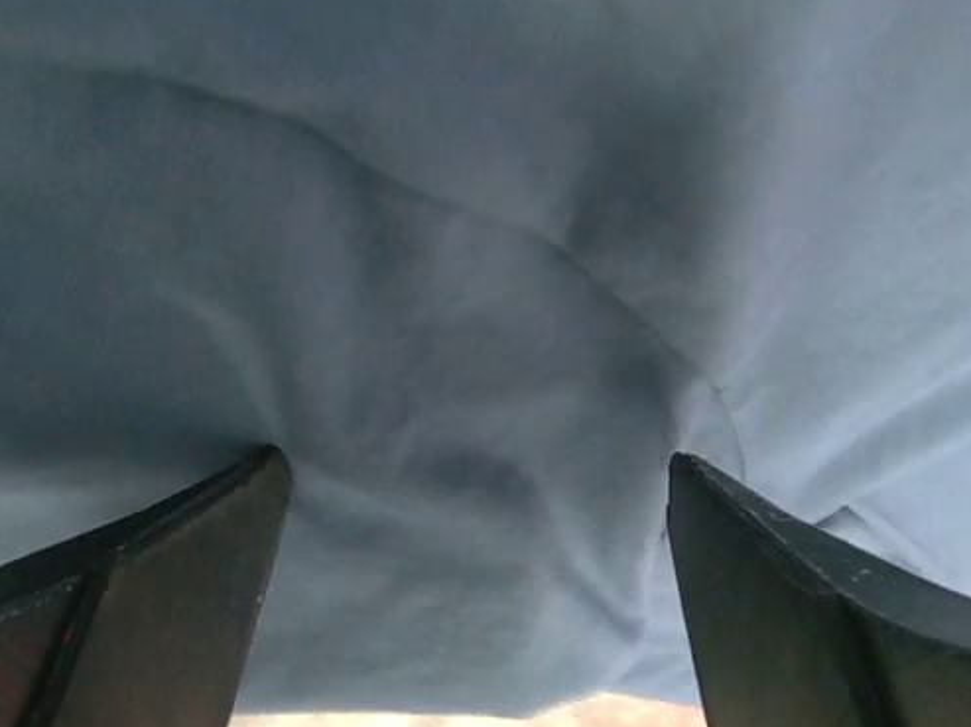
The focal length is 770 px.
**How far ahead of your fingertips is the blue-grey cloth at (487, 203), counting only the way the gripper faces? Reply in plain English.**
Depth-wise, along the approach, the blue-grey cloth at (487, 203) lies in front of the fingers by 1.5cm.

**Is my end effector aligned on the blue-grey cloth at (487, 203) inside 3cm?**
No

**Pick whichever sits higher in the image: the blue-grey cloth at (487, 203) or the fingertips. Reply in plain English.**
The blue-grey cloth at (487, 203) is higher in the image.

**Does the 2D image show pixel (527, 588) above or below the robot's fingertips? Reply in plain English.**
Pixel (527, 588) appears below the robot's fingertips in the 2D image.

